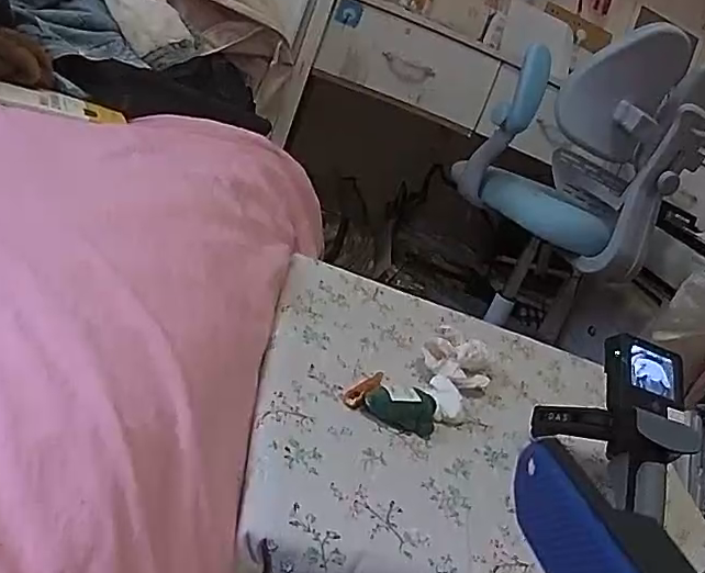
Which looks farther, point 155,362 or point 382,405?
point 382,405

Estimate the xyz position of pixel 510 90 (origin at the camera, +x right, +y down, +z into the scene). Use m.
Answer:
(0.381, -0.452, 1.517)

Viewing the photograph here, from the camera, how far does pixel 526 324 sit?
1863 millimetres

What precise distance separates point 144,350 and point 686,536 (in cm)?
54.6

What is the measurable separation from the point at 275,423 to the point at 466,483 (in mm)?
170

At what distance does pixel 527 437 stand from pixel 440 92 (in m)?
1.033

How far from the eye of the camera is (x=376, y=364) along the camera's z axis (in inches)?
26.43

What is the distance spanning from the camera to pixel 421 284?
1.828m

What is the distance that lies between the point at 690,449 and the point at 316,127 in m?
1.671

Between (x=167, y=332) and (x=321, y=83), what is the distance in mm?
1645

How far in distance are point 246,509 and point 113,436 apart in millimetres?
107

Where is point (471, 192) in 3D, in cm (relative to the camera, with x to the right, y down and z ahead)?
(24.2, -18.5, 133.8)

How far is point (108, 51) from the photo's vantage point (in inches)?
40.96

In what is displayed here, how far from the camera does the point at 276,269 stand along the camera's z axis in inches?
28.39

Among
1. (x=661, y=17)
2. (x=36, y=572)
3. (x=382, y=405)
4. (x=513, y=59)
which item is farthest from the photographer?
(x=661, y=17)

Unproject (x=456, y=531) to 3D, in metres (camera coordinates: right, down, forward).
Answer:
(0.081, 0.179, 0.473)

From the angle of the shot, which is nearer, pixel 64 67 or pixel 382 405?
pixel 382 405

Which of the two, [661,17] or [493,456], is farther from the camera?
[661,17]

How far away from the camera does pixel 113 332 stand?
0.439 m

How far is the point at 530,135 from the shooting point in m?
1.563

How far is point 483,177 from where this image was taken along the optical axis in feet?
4.389

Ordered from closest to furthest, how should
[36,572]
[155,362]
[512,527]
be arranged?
[36,572] < [155,362] < [512,527]

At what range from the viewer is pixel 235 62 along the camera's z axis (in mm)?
1310
